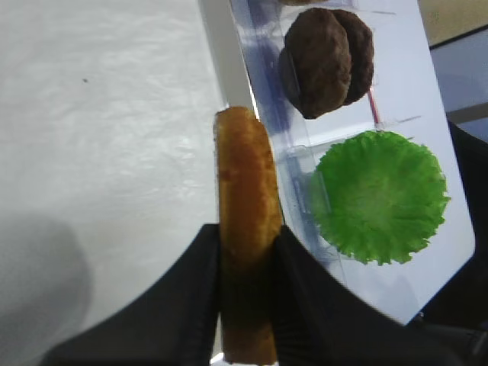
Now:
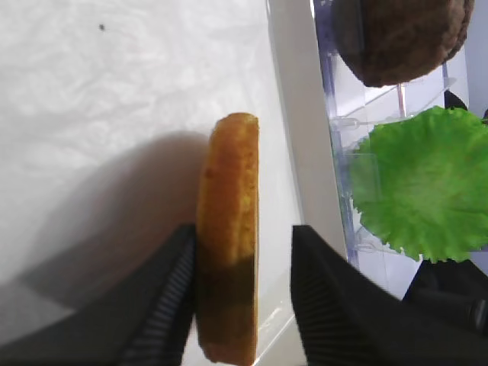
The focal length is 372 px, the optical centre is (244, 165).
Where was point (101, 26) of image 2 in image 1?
[84, 80]
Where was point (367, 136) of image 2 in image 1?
[316, 159]
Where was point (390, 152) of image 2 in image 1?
[336, 171]
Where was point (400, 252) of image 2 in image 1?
[350, 256]
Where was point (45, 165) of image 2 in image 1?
[44, 150]
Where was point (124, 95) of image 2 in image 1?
[98, 116]
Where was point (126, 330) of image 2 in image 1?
on the gripper
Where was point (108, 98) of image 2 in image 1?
[87, 117]
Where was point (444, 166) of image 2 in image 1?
[381, 180]
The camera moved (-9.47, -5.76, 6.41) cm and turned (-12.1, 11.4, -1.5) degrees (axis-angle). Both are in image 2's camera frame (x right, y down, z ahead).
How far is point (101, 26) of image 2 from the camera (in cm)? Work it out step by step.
Match in image 1: (84, 80)
Lens distortion: small
Without the rotation = (84, 80) rotated by (12.1, -11.4, 1.5) degrees = (-28, -32)
Disparity in x = -28 - 101 = -129 px
Pixels from centre = -28 - 244 = -272 px
Depth = (focal length × move right - pixels from centre × move ahead) / disparity = (372 × (-9.47) - (-272) × 6.41) / (-129) = (-3522.84 - (-1743.52)) / (-129) = -1779.32 / (-129) = 13.8 cm
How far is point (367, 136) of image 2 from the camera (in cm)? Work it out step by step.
Match in image 1: (316, 159)
Lens distortion: small
Without the rotation = (316, 159) rotated by (12.1, -11.4, 1.5) degrees = (243, 81)
Disparity in x = 243 - 367 = -124 px
Pixels from centre = 243 - 244 = -1 px
Depth = (focal length × move right - pixels from centre × move ahead) / disparity = (372 × (-9.47) - (-1) × 6.41) / (-124) = (-3522.84 - (-6.41)) / (-124) = -3516.43 / (-124) = 28.4 cm
